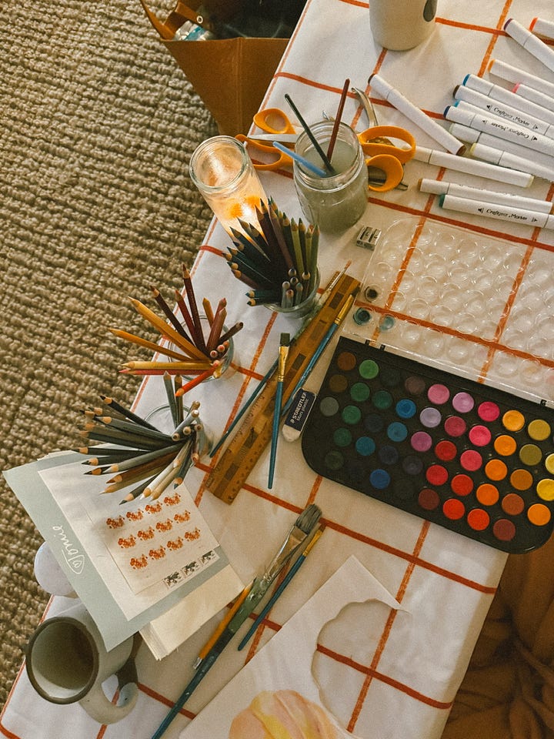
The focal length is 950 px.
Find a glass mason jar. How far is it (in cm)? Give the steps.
Position in the image: (337, 187)
Endpoints: (328, 121), (335, 232)
Size in the image = sqrt((335 - 328)**2 + (232 - 121)**2) = 111 px
True size ~ 12.3 cm
Depth = focal length * true size / size in the image = 950 * 12.3 / 111 = 105.3 cm
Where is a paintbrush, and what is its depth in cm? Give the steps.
Position in the image: (278, 402)
Endpoints: (269, 489), (285, 333)
Size in the image = sqrt((285 - 269)**2 + (489 - 333)**2) = 157 px
True size ~ 17.4 cm
Depth = focal length * true size / size in the image = 950 * 17.4 / 157 = 105.3 cm
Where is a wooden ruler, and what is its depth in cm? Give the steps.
Position in the image: (265, 401)
Endpoints: (215, 495), (349, 276)
Size in the image = sqrt((349 - 215)**2 + (495 - 276)**2) = 257 px
True size ~ 29.3 cm
Depth = focal length * true size / size in the image = 950 * 29.3 / 257 = 108.3 cm
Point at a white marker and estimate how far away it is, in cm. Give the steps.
Position in the image: (474, 166)
Endpoints: (415, 152), (532, 180)
Size in the image = sqrt((532 - 415)**2 + (180 - 152)**2) = 120 px
True size ~ 14.0 cm
Depth = focal length * true size / size in the image = 950 * 14.0 / 120 = 110.8 cm
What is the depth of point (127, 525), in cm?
104.1
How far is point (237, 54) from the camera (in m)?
1.29
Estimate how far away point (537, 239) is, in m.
1.08
